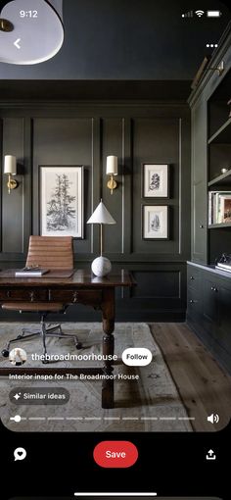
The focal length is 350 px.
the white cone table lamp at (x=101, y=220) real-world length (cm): 51
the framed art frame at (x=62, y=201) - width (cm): 48
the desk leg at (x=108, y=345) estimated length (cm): 70
